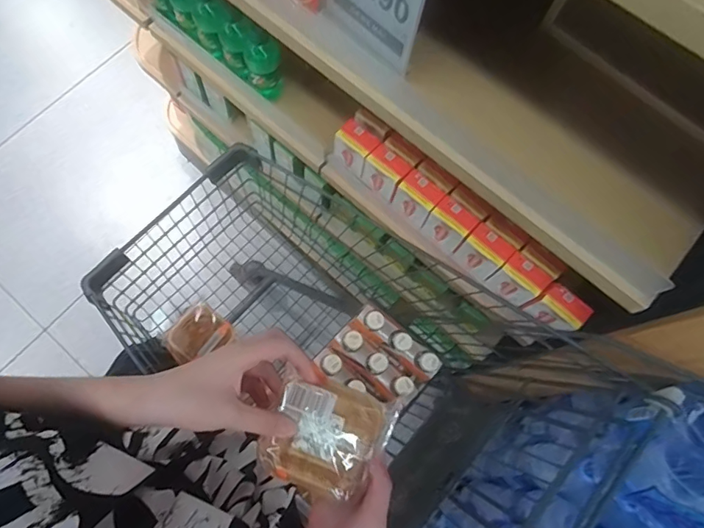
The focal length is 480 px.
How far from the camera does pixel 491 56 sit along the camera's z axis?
68.2 centimetres

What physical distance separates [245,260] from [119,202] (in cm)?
77.8

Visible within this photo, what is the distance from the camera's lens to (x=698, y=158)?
62.3 cm

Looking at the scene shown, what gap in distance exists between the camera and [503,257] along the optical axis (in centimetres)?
72.9

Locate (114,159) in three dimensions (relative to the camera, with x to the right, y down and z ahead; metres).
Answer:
(-0.819, -0.361, 1.582)

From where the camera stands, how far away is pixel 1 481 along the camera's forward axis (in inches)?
8.50

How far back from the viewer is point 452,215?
0.74m

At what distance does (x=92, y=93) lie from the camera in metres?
1.62

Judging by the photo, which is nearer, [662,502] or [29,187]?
[662,502]

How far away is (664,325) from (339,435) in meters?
0.38

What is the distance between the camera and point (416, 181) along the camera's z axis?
0.75 meters

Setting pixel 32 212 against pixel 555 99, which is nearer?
pixel 555 99

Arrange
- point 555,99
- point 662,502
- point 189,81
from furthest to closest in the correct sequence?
point 189,81, point 555,99, point 662,502

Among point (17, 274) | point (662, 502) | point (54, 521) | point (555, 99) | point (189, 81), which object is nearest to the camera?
point (54, 521)

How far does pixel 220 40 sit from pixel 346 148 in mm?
303

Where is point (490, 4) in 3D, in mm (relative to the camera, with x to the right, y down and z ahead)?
(180, -340, 641)

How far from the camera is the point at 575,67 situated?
66.2cm

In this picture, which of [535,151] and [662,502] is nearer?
[662,502]

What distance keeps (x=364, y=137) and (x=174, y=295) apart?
0.50 m

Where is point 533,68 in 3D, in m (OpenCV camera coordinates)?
(0.248, -0.269, 0.678)

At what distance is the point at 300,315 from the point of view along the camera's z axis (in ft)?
3.30

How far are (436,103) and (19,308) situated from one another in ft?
4.52

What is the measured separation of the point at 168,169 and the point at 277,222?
28.61 inches
